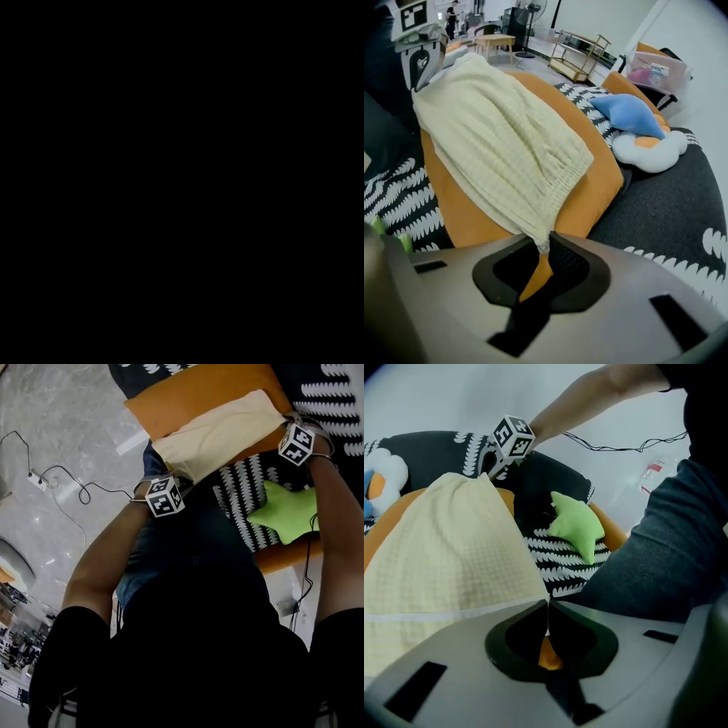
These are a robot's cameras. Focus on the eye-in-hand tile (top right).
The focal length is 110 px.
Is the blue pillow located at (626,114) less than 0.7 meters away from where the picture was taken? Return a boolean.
True
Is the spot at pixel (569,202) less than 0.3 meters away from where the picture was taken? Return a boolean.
True
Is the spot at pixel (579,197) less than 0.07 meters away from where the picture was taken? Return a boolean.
False
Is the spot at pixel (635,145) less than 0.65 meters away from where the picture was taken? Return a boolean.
True
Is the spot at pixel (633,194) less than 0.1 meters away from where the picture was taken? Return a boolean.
False
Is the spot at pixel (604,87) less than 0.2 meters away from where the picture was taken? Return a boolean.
False
